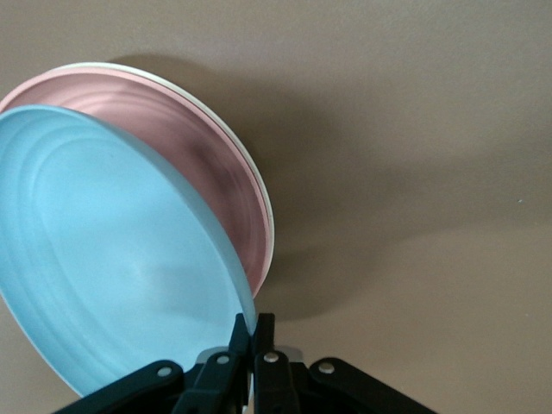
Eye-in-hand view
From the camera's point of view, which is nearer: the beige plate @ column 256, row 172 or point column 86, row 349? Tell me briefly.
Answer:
Closer: the beige plate @ column 256, row 172
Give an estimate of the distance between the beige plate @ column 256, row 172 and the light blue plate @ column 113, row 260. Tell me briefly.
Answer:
They're about 10.8 centimeters apart.
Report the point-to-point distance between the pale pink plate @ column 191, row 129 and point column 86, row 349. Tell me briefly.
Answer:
Estimated: 16.7 centimeters.
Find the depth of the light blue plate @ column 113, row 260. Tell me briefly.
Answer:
21.1 centimeters from the camera.
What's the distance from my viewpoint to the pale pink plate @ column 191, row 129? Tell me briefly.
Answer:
19.4 centimeters.
